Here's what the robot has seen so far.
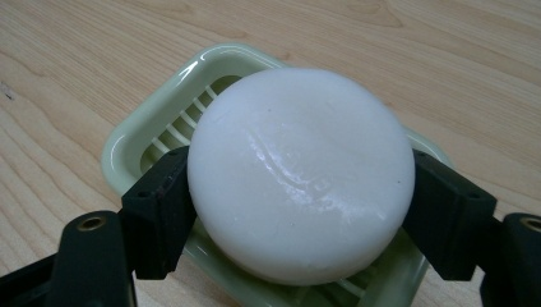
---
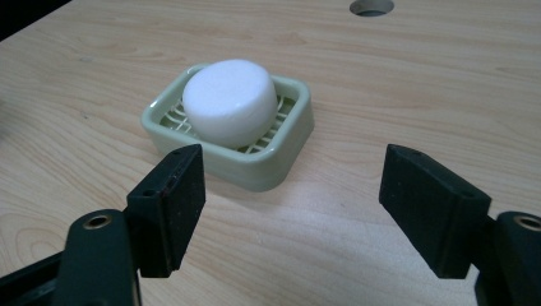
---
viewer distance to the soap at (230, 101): 18.0 cm
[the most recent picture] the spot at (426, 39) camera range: 26.9 cm
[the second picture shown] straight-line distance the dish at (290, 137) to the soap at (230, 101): 4.6 cm
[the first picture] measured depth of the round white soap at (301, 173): 6.8 cm
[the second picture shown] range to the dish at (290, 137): 18.5 cm
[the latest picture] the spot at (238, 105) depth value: 17.7 cm
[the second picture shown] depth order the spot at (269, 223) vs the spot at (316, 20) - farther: The spot at (316, 20)
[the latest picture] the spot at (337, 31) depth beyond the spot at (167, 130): 10.5 cm
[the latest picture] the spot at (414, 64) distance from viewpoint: 25.0 cm
